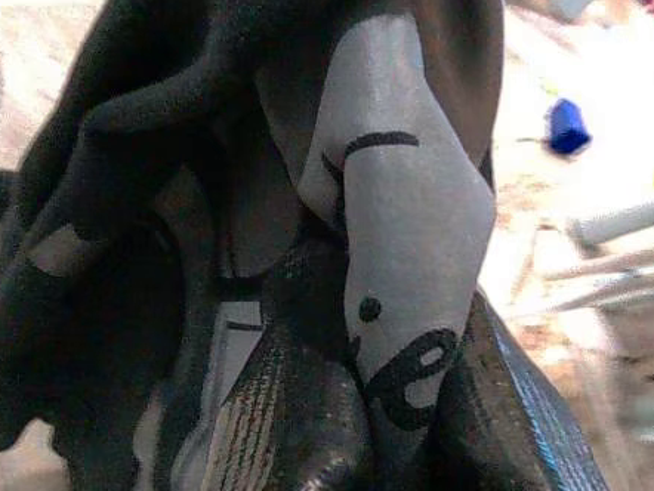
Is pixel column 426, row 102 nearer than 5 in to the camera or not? Yes
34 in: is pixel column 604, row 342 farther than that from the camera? Yes
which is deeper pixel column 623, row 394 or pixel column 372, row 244 Pixel column 623, row 394
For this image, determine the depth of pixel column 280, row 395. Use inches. Approx. 2.4 in
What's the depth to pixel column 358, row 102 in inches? Approx. 2.6 in
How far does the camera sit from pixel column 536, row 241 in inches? Approx. 43.9 in
